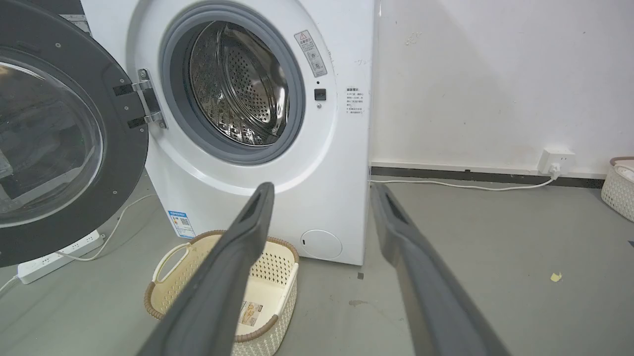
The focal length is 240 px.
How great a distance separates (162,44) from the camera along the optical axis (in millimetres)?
500

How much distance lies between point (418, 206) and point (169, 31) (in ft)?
2.94

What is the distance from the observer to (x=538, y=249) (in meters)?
0.68

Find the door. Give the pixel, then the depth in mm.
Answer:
(59, 133), 422 mm

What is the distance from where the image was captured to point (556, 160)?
85.0 centimetres

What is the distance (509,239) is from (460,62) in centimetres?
59.2

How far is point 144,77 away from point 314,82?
1.309ft

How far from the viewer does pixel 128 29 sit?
483mm

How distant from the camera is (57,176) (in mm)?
436

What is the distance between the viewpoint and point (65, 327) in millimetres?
578

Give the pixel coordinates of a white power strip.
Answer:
[59,251]

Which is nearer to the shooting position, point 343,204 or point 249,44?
point 343,204

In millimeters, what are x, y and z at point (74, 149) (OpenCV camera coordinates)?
(-462, -49, 450)

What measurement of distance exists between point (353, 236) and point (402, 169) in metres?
0.57

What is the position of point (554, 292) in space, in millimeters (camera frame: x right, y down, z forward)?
(589, 290, 569)

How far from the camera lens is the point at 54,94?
39.4cm

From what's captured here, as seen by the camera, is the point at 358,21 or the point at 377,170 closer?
the point at 358,21

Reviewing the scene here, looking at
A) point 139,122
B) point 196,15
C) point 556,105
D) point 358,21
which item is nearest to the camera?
point 358,21

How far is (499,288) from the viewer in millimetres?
597
